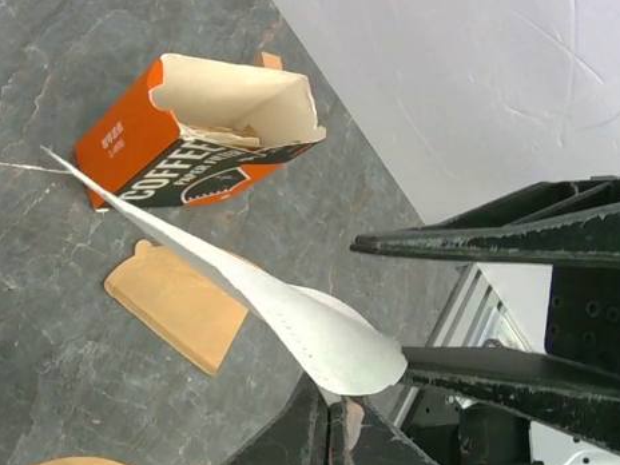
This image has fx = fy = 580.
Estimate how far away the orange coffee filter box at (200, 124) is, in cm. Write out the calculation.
True span ≈ 15.7 cm
Edges: (104, 188), (283, 70)
Apparent span = √((283 - 104)² + (188 - 70)²) = 214 px
Distance = focal length × true span / apparent span = 580 × 15.7 / 214 = 42.6 cm
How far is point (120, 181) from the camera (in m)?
0.404
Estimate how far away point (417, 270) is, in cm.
71.7
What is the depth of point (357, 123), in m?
0.717
